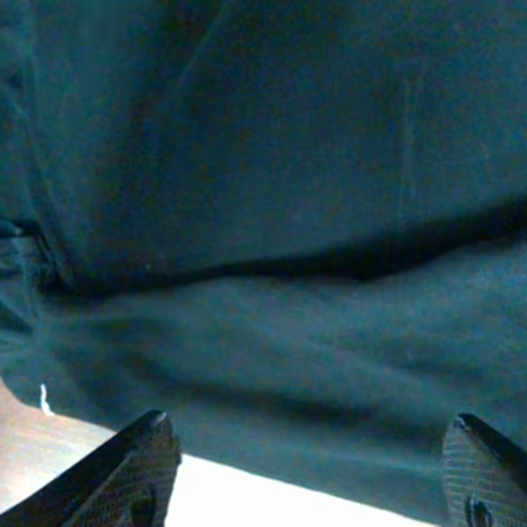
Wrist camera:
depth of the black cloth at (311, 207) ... 0.249 m
